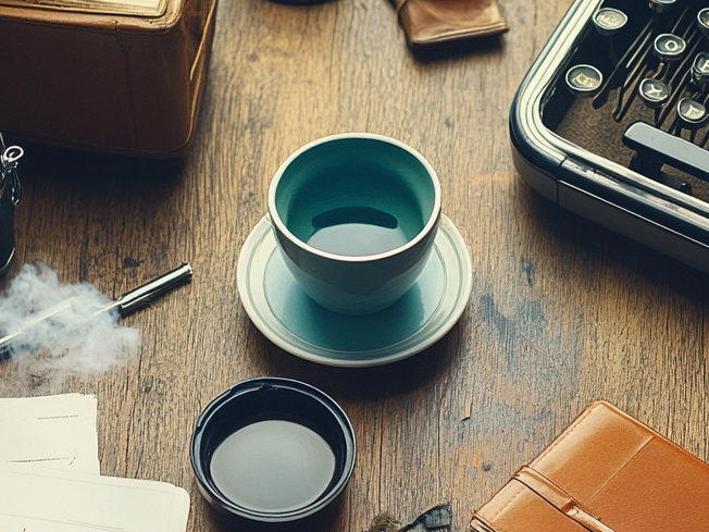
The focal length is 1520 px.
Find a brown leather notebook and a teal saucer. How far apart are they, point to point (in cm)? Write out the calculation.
Brown leather notebook: pixel (661, 527), depth ≈ 72.5 cm
Teal saucer: pixel (353, 331), depth ≈ 77.0 cm
Offset across the image ≈ 17.5 cm
Depth offset = 77.0 - 72.5 = 4.5 cm
Straight-line distance = √(offset across the image² + depth offset²) = √(17.5² + 4.5²) = 18.1 cm
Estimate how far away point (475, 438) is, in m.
0.766
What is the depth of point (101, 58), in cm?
76.2
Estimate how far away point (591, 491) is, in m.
0.732
